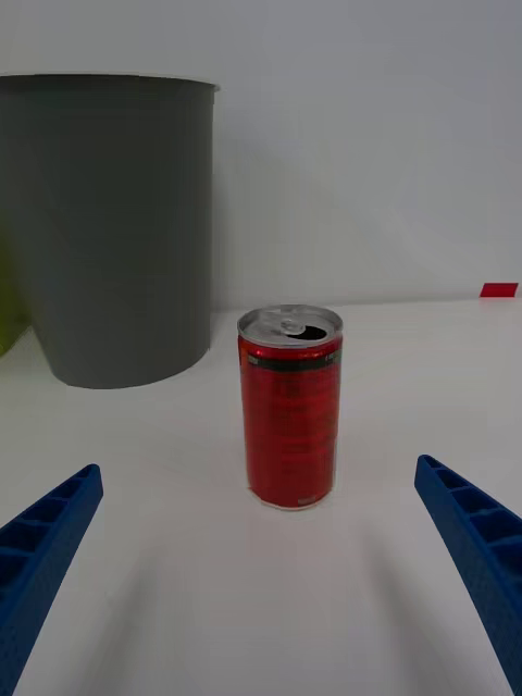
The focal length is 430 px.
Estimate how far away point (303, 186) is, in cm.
46.8
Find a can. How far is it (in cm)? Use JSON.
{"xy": [291, 419], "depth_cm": 20.4}
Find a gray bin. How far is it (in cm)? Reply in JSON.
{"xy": [114, 224], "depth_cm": 29.8}
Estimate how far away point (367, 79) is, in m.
0.425
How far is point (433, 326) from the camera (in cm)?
45.8
